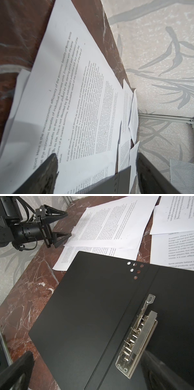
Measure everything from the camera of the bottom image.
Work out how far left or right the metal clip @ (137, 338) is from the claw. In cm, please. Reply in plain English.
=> The TCP must translate sideways to align with the metal clip @ (137, 338), by 8.1cm to the right.
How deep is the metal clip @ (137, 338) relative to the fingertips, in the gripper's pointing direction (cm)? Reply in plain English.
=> The along-axis distance from the fingertips to the metal clip @ (137, 338) works out to 5.9cm.
